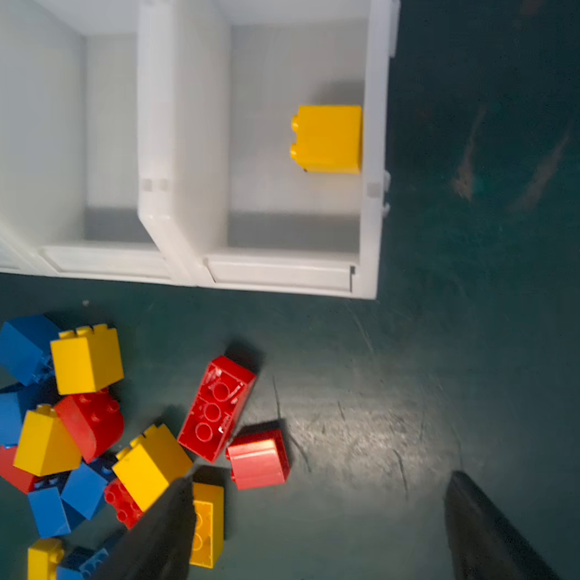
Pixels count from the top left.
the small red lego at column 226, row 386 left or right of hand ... left
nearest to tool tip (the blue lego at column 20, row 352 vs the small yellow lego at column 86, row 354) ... small yellow lego
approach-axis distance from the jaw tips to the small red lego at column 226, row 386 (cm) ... 14.5
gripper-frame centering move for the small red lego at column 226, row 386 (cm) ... 5.7 left, then 8.9 down
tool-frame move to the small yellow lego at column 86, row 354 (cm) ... 16.2 left, then 7.7 down, then 16.5 forward
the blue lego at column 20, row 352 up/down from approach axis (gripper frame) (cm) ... 8.0 down
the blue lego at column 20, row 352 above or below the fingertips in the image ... above
